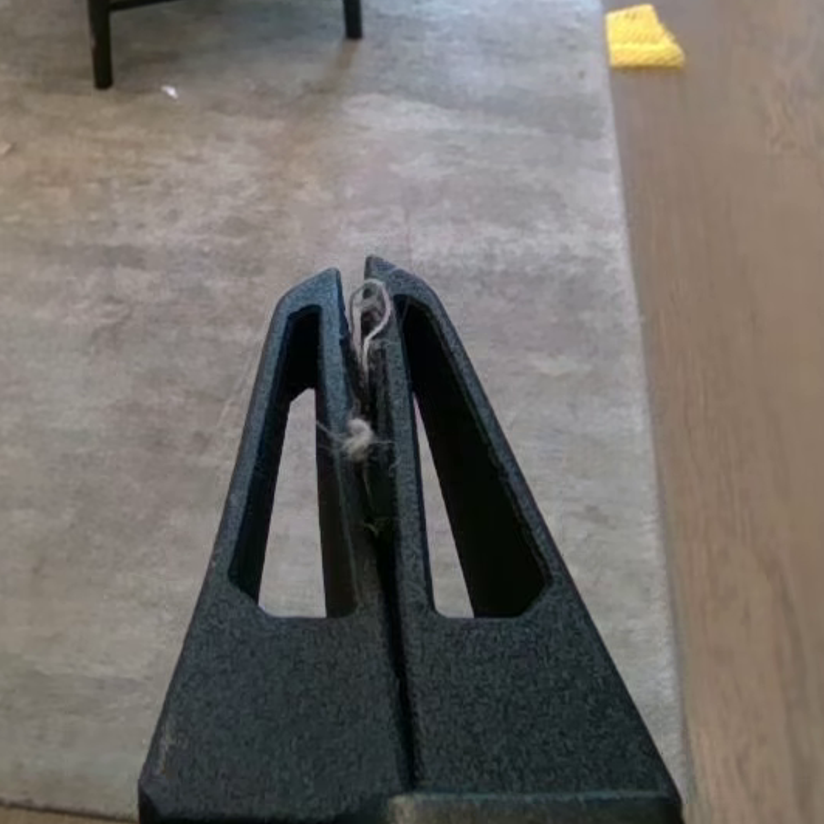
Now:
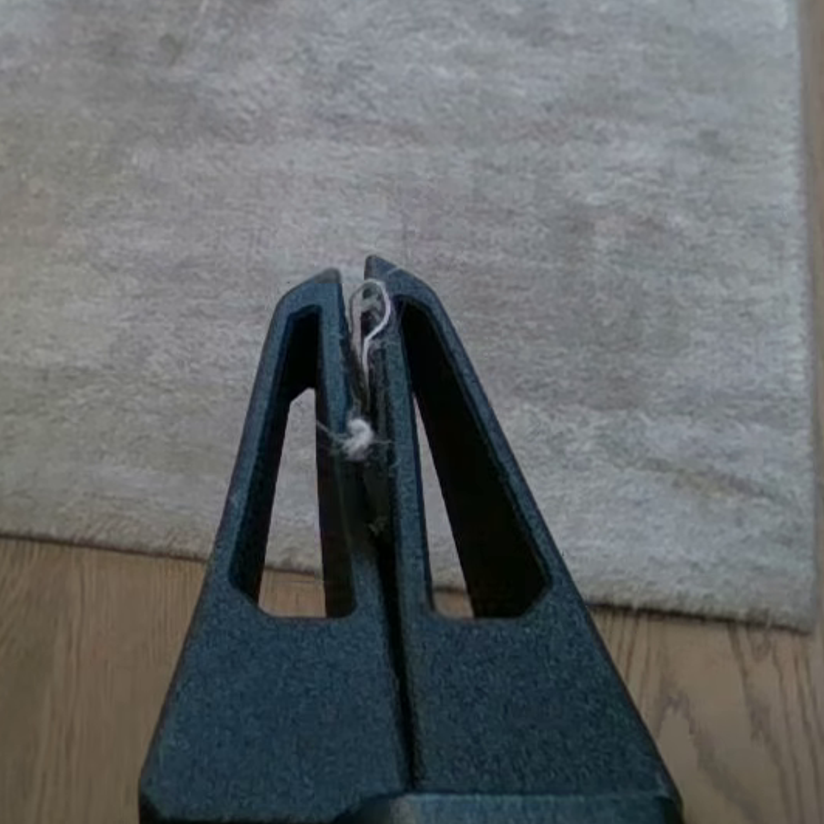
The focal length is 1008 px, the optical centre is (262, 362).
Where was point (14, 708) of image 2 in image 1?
out of view
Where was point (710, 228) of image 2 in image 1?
[595, 577]
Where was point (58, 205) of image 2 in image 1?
[114, 554]
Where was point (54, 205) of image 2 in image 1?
[111, 554]
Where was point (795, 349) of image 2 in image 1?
[663, 669]
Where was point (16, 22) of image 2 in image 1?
[88, 420]
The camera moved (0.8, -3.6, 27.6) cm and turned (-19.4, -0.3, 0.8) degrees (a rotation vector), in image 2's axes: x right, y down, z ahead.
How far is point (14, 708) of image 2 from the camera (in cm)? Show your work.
In image 1: out of view, so can't triangulate
Depth ~ 65.4 cm
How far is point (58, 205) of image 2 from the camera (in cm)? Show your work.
In image 1: (114, 554)
Lens distortion: small
With the camera's turn undone = (114, 554) rotated by (19.4, 0.3, -0.8) degrees = (121, 211)
Parallax in x = 121 - 58 = 63 px
Pixels from centre = 121 - 262 = -141 px
Depth = (focal length * move right - pixels from centre * move ahead) / parallax = (1008 * 0.8 - (-141) * 27.6) / 63 = (806.4 - (-3891.6)) / 63 = 4698 / 63 = 74.6 cm
